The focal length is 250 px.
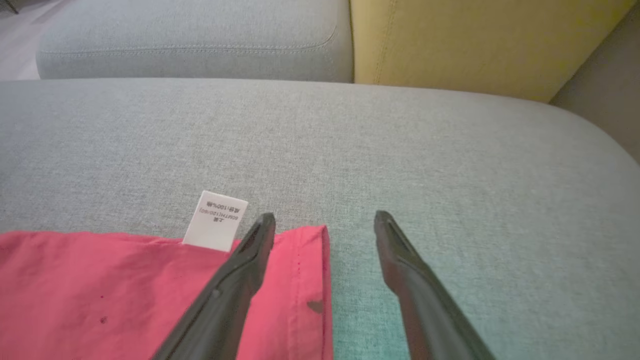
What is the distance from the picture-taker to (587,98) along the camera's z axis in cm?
32.7

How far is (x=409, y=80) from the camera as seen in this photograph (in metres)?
0.343

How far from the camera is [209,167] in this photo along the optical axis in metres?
0.183

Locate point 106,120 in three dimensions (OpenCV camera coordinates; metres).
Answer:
(-0.192, -0.072, 0.216)

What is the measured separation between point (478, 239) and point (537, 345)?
0.210 ft

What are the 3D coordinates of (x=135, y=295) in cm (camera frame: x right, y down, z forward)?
(-9.2, 4.7, 12.0)

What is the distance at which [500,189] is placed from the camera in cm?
18.5

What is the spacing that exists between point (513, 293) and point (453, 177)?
87 mm

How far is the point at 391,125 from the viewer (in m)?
0.222

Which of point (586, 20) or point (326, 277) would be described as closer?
point (326, 277)

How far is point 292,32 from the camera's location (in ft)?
1.240

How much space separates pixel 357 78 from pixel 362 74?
0.079 ft

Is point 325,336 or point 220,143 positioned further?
point 220,143

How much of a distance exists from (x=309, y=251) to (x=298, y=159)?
0.082m

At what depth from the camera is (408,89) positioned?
0.279 m

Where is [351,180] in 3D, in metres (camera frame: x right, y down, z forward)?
(0.023, -0.014, 0.181)

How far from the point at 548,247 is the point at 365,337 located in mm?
140

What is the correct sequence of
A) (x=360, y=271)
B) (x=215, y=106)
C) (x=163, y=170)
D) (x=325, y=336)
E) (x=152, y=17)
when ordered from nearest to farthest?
1. (x=325, y=336)
2. (x=360, y=271)
3. (x=163, y=170)
4. (x=215, y=106)
5. (x=152, y=17)

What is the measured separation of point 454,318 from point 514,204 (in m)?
0.161

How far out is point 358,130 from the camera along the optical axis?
0.215 meters

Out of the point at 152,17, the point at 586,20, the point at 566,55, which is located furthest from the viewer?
the point at 152,17

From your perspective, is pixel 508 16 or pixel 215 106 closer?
pixel 215 106

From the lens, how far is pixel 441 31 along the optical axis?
28.6cm
